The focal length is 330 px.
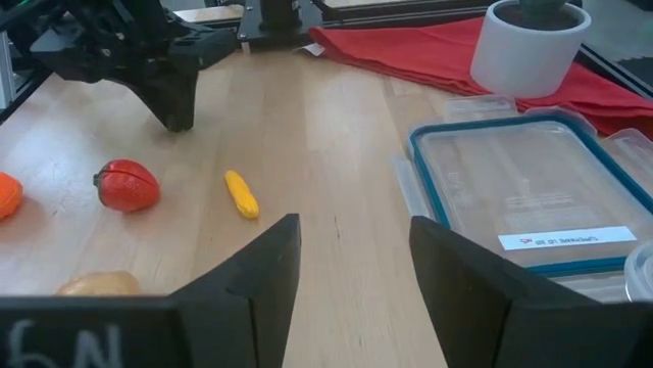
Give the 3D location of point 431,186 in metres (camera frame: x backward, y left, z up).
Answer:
(-0.282, -0.090, -0.003)

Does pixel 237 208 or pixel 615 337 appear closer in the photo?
pixel 615 337

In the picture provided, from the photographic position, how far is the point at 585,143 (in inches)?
12.10

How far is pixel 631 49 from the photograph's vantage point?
205.0 cm

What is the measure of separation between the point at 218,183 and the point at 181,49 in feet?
0.407

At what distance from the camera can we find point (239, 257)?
0.075m

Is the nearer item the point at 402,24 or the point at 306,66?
the point at 306,66

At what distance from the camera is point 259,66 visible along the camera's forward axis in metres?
0.467

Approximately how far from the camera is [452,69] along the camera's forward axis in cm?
41.2

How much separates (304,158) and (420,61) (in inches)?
8.71

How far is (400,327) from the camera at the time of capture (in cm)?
21.2

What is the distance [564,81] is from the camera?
37.5 centimetres

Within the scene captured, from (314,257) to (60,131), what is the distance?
1.169 ft

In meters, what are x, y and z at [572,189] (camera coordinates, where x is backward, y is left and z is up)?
(-0.273, -0.206, -0.006)

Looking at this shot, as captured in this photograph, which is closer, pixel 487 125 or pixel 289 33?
pixel 487 125

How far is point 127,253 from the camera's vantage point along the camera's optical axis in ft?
0.872

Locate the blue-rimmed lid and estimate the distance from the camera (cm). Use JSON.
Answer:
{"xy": [536, 199], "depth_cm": 26.9}

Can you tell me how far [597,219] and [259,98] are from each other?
0.356m
